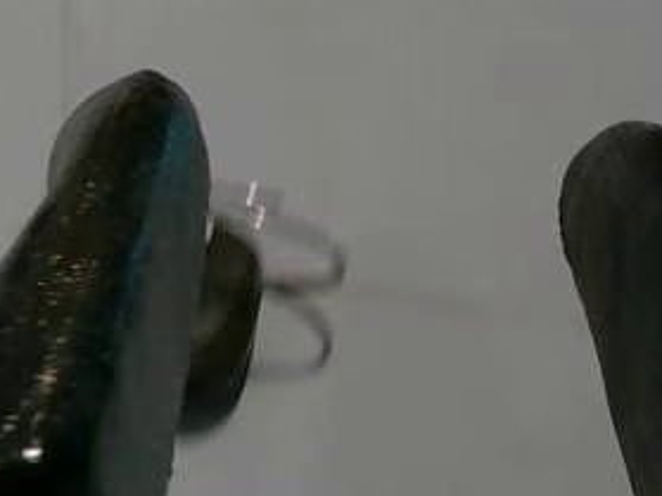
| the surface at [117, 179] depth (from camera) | 78 mm |
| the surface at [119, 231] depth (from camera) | 72 mm |
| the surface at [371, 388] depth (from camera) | 157 mm |
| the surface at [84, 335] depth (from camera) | 64 mm |
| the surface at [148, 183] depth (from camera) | 78 mm |
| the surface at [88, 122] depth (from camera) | 92 mm |
